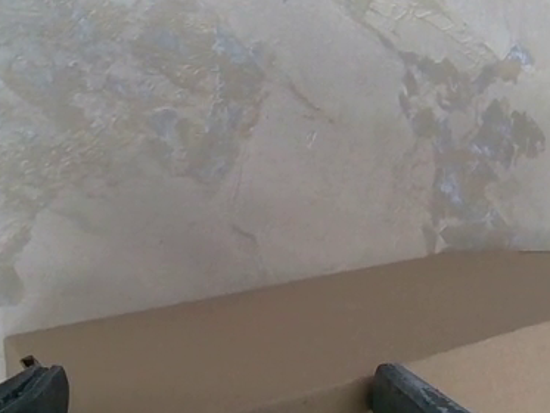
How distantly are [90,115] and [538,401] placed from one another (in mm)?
221

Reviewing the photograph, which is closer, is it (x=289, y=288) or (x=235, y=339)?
(x=235, y=339)

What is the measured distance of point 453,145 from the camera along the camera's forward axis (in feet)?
1.31

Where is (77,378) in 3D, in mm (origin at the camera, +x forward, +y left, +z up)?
(185, 60, -52)

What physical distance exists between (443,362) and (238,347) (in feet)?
0.23

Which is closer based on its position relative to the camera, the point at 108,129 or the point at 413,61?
the point at 108,129

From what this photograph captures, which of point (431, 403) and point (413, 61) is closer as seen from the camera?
point (431, 403)

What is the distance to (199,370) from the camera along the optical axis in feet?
0.57

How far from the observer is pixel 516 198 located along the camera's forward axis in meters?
0.43

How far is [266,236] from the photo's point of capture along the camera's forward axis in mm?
339

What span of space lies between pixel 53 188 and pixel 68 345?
81 mm

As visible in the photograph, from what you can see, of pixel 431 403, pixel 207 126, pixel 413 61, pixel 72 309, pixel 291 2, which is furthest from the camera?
pixel 413 61

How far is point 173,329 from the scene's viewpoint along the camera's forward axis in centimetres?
24.6

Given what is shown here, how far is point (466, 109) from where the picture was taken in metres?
0.41

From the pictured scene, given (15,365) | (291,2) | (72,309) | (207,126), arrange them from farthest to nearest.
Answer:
(291,2), (207,126), (72,309), (15,365)

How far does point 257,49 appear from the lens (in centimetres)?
33.5

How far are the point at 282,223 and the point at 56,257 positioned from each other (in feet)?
0.39

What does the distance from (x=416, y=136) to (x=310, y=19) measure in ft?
0.31

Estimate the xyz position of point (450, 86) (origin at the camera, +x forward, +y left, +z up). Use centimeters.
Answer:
(39.8, -10.6, 7.2)

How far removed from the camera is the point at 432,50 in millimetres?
391

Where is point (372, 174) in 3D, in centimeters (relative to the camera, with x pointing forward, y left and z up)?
(37.1, -5.6, 1.7)

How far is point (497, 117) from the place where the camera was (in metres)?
0.42

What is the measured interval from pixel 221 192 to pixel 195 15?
87 millimetres
